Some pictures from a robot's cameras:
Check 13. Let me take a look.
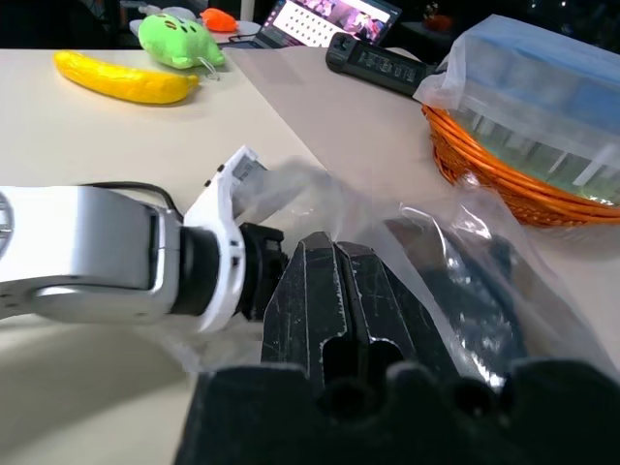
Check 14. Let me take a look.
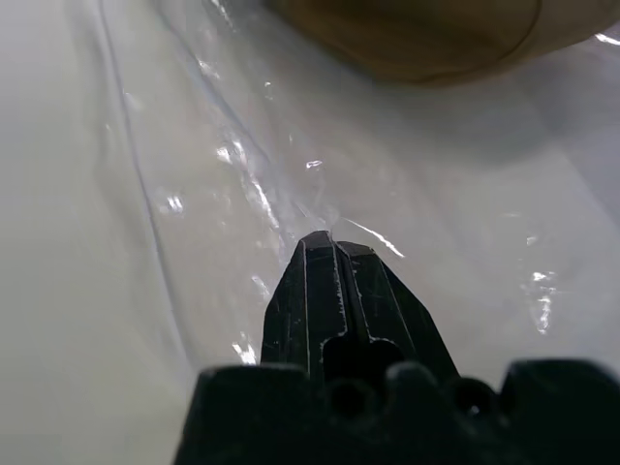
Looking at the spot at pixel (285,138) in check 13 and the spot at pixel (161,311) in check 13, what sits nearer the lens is the spot at pixel (161,311) in check 13.
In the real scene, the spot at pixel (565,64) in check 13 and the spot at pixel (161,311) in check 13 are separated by 413 millimetres, point to point.
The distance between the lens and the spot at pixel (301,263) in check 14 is 79 millimetres.
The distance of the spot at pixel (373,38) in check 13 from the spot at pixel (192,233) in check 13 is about 784 millimetres.
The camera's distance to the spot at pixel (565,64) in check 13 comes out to 359 millimetres.
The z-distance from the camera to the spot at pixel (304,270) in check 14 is 76 millimetres.
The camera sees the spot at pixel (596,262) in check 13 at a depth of 409 millimetres.
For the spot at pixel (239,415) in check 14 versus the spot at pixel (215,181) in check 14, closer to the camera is the spot at pixel (239,415) in check 14.
